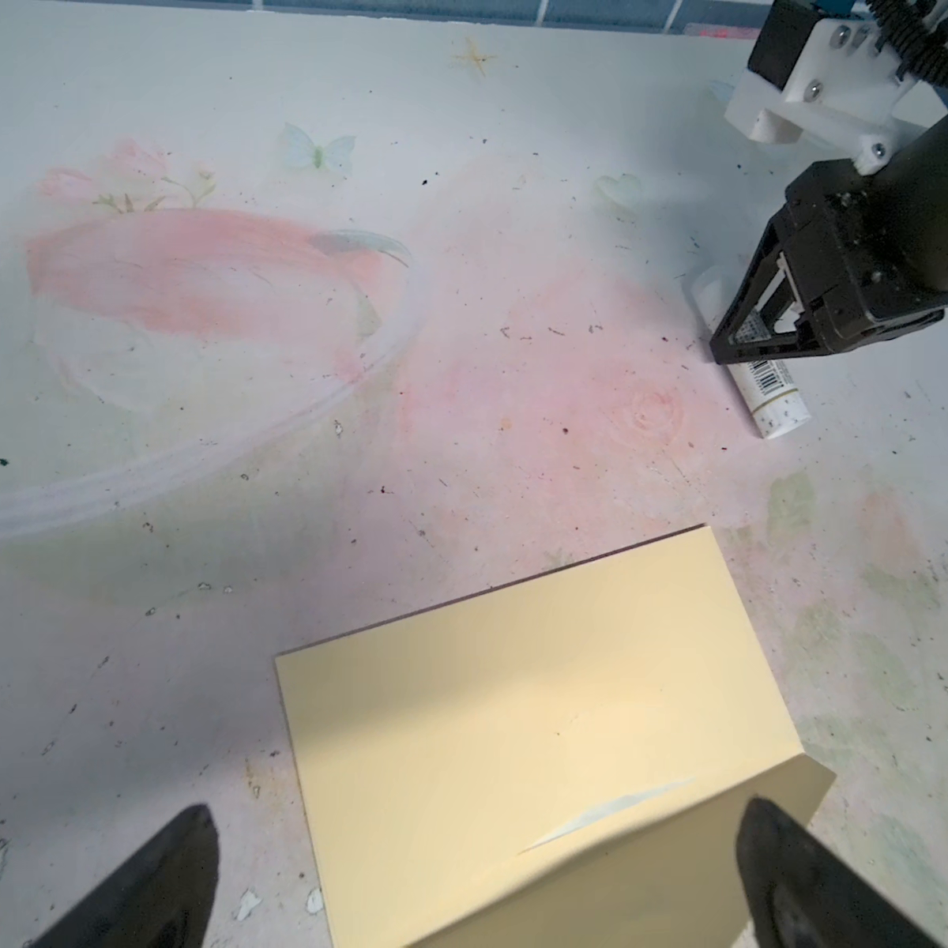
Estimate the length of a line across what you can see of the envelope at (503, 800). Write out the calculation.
True span ≈ 22.3 cm
Edges: (314, 859), (789, 713)
Apparent span = √((789 - 314)² + (859 - 713)²) = 497 px
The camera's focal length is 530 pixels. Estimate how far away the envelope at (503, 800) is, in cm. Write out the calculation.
Distance from the camera = focal length × true span / apparent span = 530 × 22.3 / 497 = 23.8 cm
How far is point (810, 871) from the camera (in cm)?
7.3
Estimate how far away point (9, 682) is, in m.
0.197
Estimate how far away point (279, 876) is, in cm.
19.5
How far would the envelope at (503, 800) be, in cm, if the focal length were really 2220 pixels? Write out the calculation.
Distance from the camera = focal length × true span / apparent span = 2220 × 22.3 / 497 = 99.6 cm
